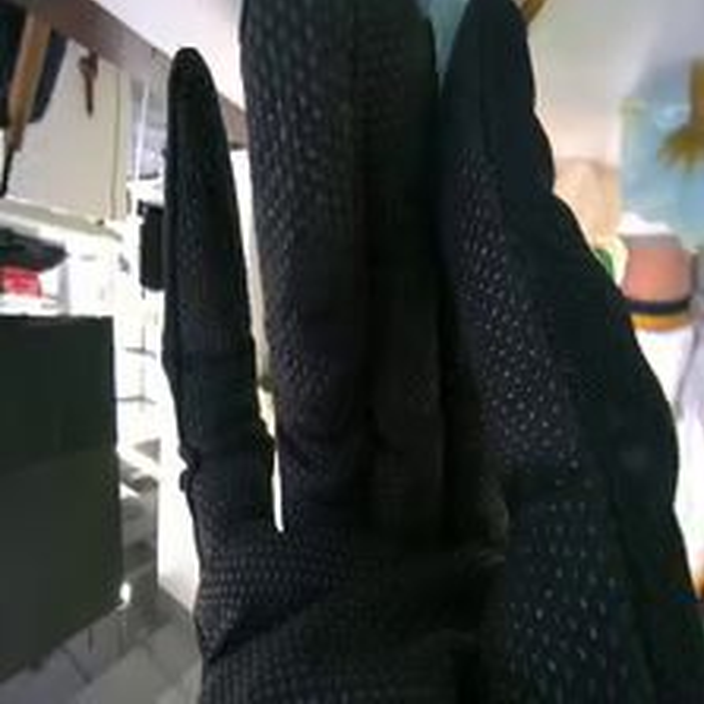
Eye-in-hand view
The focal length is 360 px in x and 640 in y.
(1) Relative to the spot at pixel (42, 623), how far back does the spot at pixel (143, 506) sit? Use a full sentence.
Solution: Depth-wise, the spot at pixel (143, 506) exceeds the spot at pixel (42, 623) by 277.5 cm.
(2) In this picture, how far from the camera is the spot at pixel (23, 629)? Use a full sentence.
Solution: The camera's distance to the spot at pixel (23, 629) comes out to 63.5 cm.
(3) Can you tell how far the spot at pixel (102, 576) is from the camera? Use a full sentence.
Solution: The depth of the spot at pixel (102, 576) is 74.1 cm.
